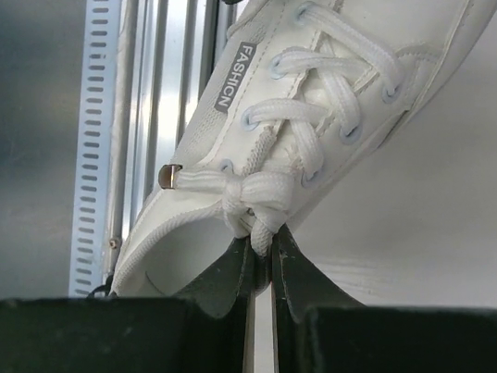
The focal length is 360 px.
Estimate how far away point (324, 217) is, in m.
0.314
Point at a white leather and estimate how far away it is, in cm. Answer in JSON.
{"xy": [428, 7], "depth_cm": 12.4}
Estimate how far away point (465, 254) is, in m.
0.289
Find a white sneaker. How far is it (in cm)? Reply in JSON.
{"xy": [342, 44], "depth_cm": 12.5}
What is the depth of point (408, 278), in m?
0.300
